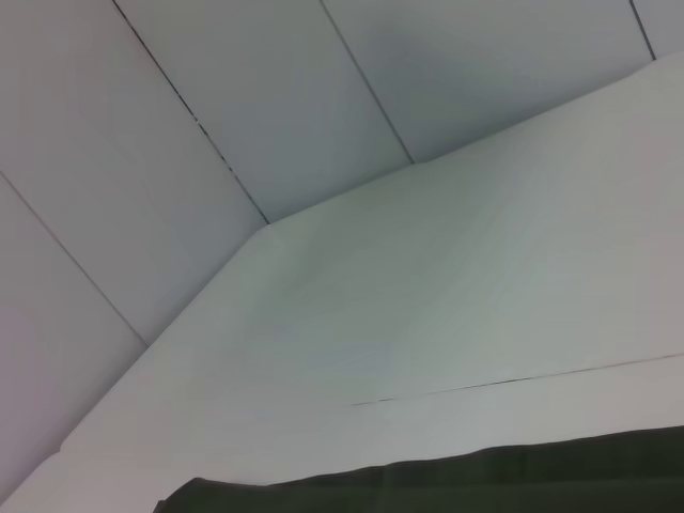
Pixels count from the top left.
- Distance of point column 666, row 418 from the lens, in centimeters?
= 37.1
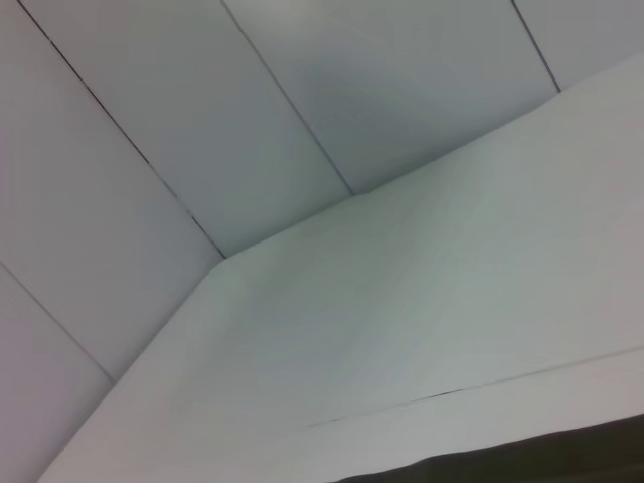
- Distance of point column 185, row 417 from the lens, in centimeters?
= 76.9
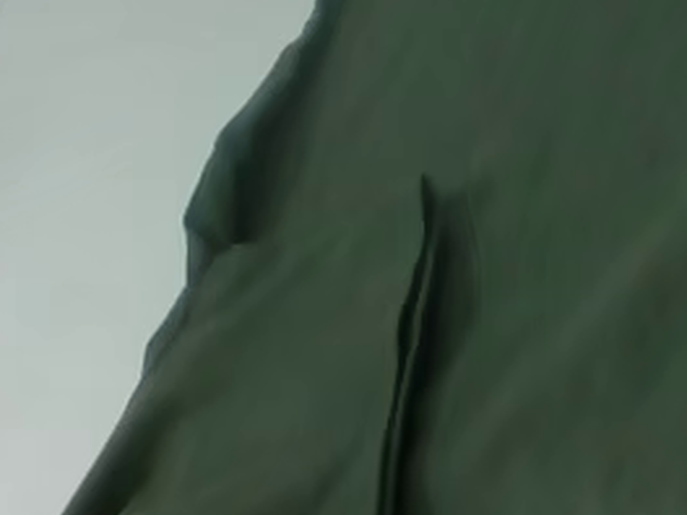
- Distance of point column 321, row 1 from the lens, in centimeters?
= 57.9
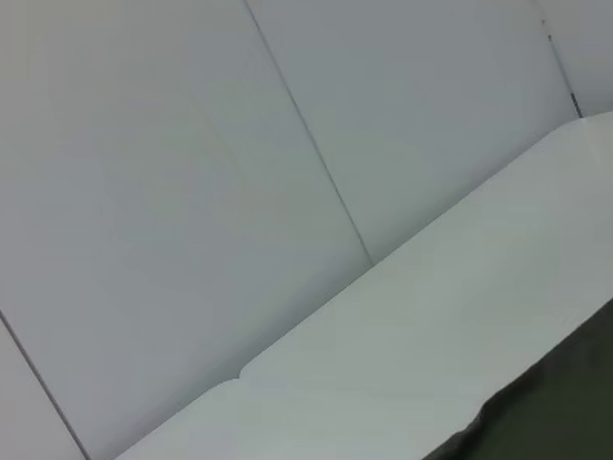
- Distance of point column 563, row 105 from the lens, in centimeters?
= 123.0
